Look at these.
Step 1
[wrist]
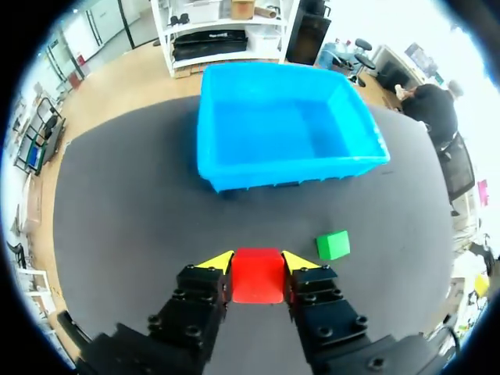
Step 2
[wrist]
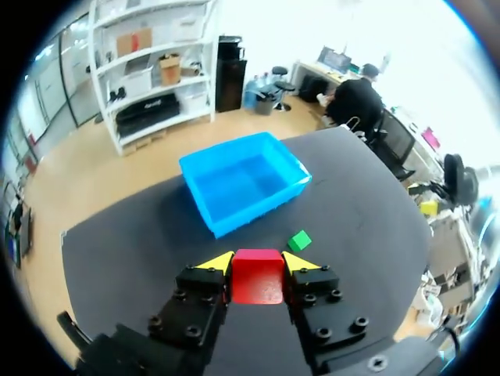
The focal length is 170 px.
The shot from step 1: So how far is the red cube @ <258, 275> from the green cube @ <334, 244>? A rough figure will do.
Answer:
12 cm
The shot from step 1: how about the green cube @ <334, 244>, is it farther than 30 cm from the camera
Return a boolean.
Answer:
false
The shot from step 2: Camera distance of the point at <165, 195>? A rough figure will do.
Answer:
33 cm
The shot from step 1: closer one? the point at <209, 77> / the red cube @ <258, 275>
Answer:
the red cube @ <258, 275>
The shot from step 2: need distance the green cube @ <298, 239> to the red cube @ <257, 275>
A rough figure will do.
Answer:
22 cm
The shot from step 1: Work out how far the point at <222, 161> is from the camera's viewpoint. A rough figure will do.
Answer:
21 cm
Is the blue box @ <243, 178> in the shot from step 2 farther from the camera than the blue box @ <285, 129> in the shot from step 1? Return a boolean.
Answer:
true
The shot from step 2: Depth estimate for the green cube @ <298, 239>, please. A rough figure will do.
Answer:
29 cm
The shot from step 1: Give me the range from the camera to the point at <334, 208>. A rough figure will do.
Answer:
21 cm
